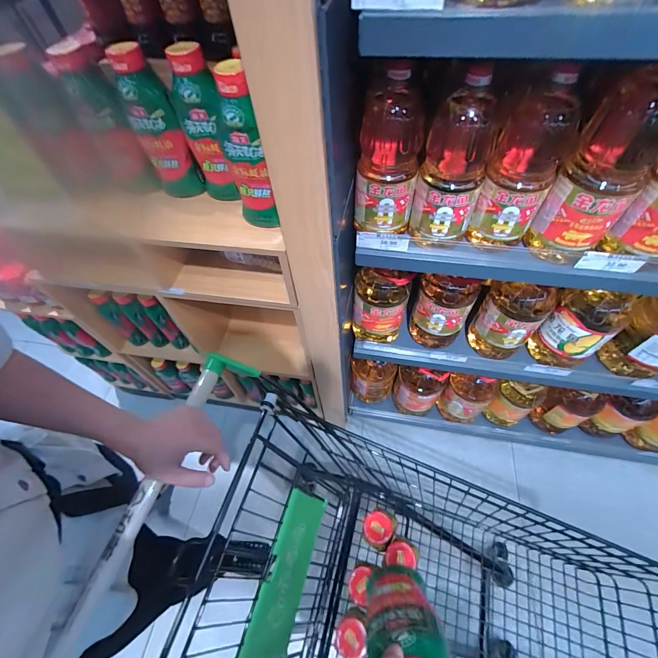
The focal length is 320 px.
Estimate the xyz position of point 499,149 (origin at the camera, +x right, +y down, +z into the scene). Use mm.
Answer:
(287, -302, 545)

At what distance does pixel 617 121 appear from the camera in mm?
455

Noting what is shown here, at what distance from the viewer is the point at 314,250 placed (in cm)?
54.8

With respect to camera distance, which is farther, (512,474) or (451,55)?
(512,474)

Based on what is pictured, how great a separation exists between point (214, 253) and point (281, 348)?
0.42 metres

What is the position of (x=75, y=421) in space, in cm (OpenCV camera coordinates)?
(-30.9, 11.2, 39.5)

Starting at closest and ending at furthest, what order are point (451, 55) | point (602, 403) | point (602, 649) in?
point (451, 55)
point (602, 649)
point (602, 403)

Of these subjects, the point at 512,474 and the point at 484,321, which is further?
the point at 512,474

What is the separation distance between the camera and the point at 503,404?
1.10 m

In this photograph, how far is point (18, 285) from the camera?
0.88 metres

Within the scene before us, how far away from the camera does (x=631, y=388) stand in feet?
2.89

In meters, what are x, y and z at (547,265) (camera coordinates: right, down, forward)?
(0.410, -0.119, 0.610)

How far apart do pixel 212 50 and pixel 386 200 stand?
372 mm

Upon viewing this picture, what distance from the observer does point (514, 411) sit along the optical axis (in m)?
1.09

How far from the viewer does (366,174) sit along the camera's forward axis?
557 millimetres

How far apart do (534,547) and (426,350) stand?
0.51 metres

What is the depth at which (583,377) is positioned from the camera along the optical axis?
890mm

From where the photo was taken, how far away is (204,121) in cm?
53.7

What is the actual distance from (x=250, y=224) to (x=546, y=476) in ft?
4.72

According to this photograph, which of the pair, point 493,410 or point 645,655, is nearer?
point 645,655

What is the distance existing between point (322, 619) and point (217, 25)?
1156 millimetres

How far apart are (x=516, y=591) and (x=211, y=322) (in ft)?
3.42

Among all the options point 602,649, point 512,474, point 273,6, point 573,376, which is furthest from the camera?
point 512,474
